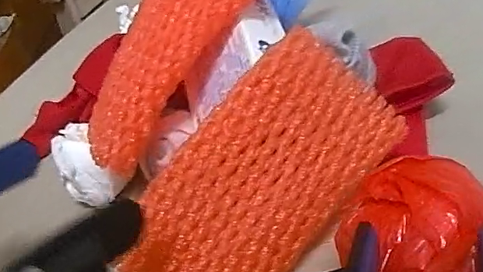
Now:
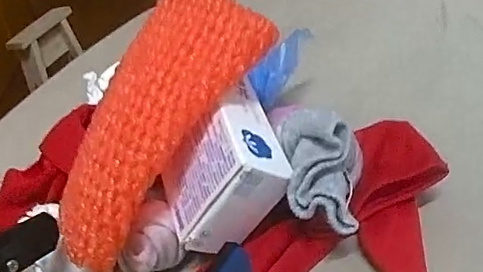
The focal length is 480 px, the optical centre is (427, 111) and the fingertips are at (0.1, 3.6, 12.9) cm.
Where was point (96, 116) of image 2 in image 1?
[126, 38]
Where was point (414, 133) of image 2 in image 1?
[424, 47]
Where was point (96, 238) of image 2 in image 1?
[120, 140]
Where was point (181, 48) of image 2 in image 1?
out of view
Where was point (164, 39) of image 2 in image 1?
out of view
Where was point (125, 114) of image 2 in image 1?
[151, 30]
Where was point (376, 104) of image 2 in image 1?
[395, 27]
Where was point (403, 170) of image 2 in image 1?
[411, 79]
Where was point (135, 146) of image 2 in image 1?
[159, 57]
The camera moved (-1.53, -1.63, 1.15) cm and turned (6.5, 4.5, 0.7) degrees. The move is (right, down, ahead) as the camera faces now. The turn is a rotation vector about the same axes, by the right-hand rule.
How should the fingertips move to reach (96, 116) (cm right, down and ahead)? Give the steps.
In image 1: (126, 38)
Lens distortion: too large to triangulate
Estimated depth ≈ 19.8 cm
Right of the camera ≈ -16.5 cm
Down from the camera ≈ 0.2 cm
Offset = (right, down, depth) - fingertips = (-16.5, 0.2, 19.8) - (0.1, 3.6, 12.9) = (-16.6, -3.4, 6.9) cm
Between the fingers? no
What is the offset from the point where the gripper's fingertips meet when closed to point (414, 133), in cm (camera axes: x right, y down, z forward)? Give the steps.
In image 1: (424, 47)
Lens distortion: small
With the camera's turn undone = (424, 47) rotated by (-6.5, -4.5, -0.7) degrees = (386, 102)
Disparity in y = 102 - 133 = -31 px
Pixels from centre = 102 - 111 = -9 px
Depth = (focal length × move down - pixels from centre × move ahead) / disparity = (480 × (-1.63) - (-9) × 1.15) / (-31) = (-782.4 - (-10.35)) / (-31) = -772.05 / (-31) = 24.9 cm
Right of the camera = (x - centre x) × depth / focal length = (414 - 427) × 24.9 / 480 = -0.7 cm
Down from the camera = (y - centre y) × depth / focal length = (133 - 111) × 24.9 / 480 = 1.1 cm
Offset = (right, down, depth) - fingertips = (-0.7, 1.1, 24.9) - (0.1, 3.6, 12.9) = (-0.8, -2.5, 12.0) cm
Between the fingers? no
